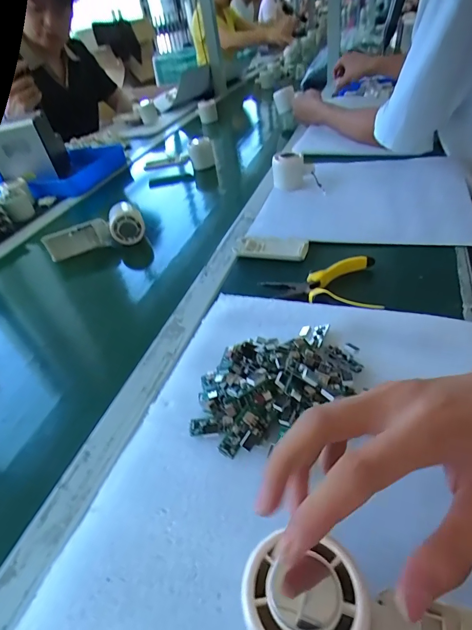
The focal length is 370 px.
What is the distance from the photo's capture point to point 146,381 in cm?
38.7

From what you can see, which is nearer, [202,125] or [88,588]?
[88,588]

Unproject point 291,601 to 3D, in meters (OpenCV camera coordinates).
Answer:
(0.024, 0.126, 0.162)

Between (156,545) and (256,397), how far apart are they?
4.68 inches

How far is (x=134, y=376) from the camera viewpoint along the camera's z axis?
1.301ft

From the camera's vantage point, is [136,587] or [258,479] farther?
[258,479]

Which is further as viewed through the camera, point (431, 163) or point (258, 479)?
point (431, 163)

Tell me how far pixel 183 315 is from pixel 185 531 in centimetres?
26.6

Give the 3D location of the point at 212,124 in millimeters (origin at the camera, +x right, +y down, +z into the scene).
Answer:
(-82, -651, 1262)

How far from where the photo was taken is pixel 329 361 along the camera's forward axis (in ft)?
1.074

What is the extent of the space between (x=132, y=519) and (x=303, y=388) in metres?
0.152

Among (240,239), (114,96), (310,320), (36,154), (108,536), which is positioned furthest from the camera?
(114,96)

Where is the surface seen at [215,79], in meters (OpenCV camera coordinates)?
(-0.086, -0.993, 1.561)

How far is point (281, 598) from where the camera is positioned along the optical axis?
16.3 centimetres

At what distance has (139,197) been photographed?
5.070 feet

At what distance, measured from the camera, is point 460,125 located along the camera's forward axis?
0.644 metres

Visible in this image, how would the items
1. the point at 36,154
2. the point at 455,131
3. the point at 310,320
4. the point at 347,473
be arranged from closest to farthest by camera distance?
1. the point at 347,473
2. the point at 310,320
3. the point at 455,131
4. the point at 36,154

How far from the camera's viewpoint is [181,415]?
0.310 m

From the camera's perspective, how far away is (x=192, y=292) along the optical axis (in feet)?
1.634

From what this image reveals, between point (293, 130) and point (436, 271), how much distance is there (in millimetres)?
774

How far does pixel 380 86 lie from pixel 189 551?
50.66 inches

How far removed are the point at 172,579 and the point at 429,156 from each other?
792 mm

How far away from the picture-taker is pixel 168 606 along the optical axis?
0.690 ft
